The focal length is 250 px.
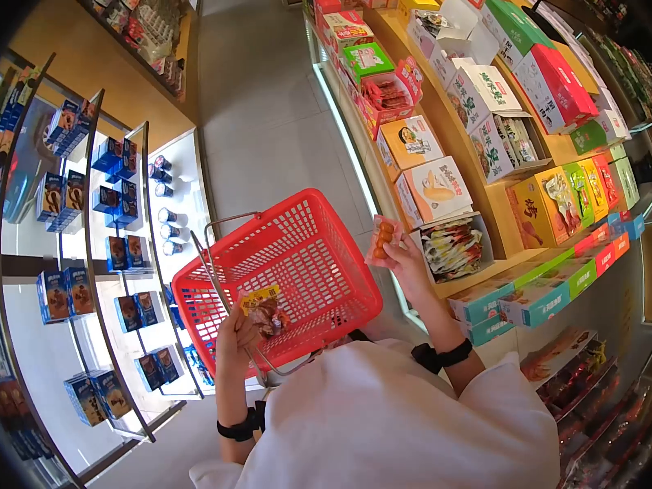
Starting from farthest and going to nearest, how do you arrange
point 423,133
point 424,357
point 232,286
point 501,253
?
point 232,286 → point 423,133 → point 501,253 → point 424,357

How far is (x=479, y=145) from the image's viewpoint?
60.6cm

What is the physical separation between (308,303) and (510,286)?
2.122 ft

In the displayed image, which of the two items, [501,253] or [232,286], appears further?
[232,286]

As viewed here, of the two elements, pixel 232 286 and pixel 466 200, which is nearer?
pixel 466 200

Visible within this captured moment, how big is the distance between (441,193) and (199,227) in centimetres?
198.1

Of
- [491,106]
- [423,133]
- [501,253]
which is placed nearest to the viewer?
[491,106]

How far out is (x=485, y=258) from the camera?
615 mm

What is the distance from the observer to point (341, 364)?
0.370 m

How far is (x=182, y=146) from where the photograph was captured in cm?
158.9

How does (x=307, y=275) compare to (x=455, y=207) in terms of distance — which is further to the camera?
(x=307, y=275)

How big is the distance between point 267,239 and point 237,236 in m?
0.096

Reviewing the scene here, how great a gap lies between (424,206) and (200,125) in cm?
168.2

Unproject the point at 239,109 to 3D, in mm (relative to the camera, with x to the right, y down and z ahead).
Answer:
(-615, -948, 1515)

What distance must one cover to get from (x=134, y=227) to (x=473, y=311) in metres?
1.974

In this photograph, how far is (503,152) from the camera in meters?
0.497

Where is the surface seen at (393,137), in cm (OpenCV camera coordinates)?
(20.4, -32.6, 70.0)

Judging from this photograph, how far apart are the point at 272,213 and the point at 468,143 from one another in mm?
624

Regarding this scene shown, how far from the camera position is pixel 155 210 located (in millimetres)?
1306

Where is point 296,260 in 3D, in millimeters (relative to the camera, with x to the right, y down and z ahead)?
(-95, 51, 809)

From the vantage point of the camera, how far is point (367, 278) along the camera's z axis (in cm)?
51.2

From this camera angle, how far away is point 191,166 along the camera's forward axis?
184.9 cm

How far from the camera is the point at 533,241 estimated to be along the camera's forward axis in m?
0.565
